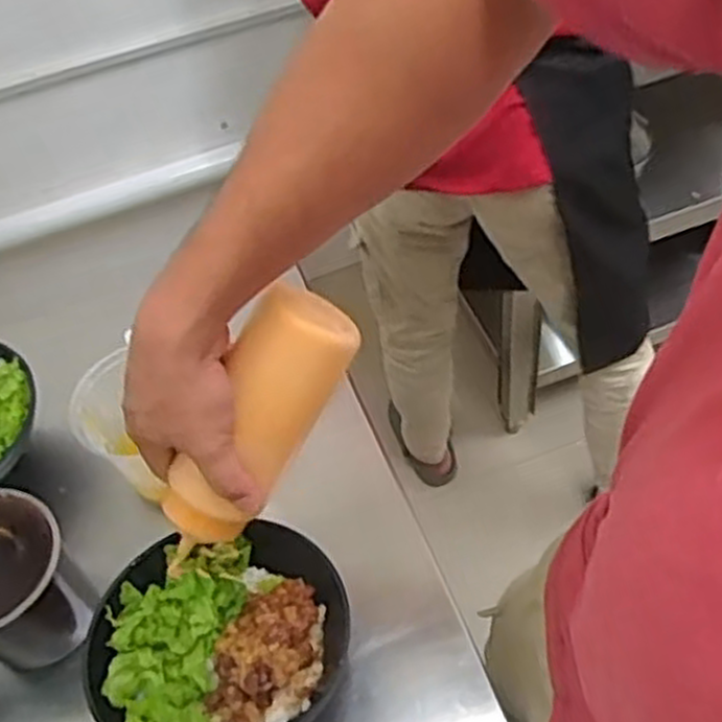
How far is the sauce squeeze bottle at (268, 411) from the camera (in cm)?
51.7
